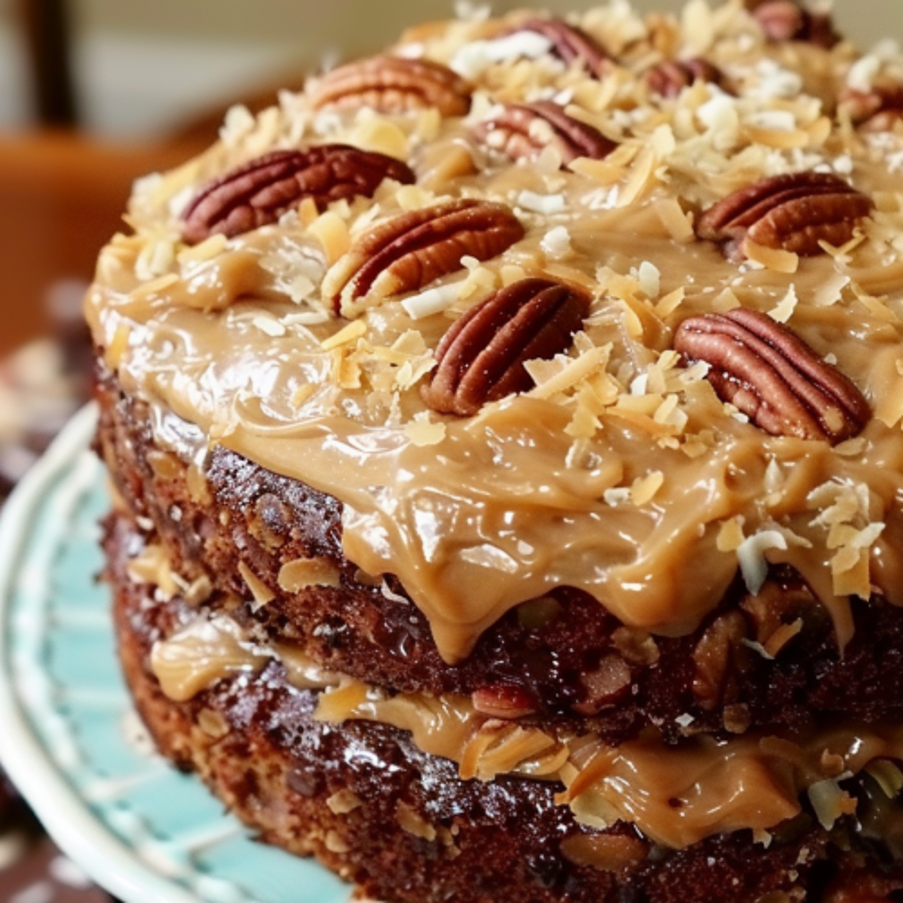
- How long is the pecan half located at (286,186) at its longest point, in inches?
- It's 1.2 in long.
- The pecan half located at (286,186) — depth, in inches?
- The pecan half located at (286,186) sits about 10.8 in away.
